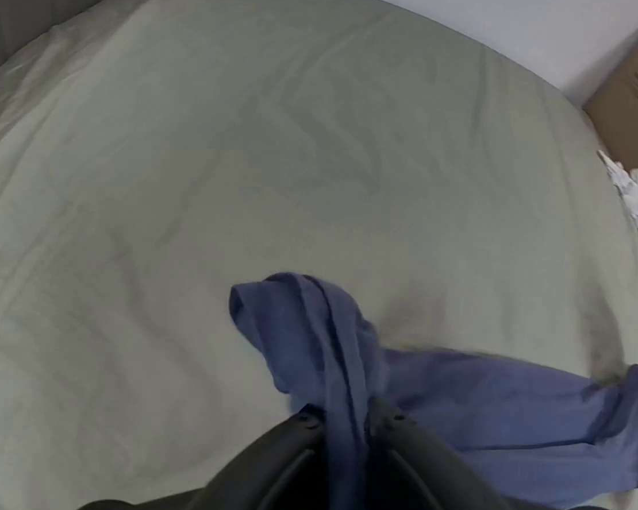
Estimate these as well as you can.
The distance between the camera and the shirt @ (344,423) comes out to 9.4cm.
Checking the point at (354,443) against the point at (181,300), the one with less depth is the point at (354,443).
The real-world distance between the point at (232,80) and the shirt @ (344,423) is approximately 42.1cm.
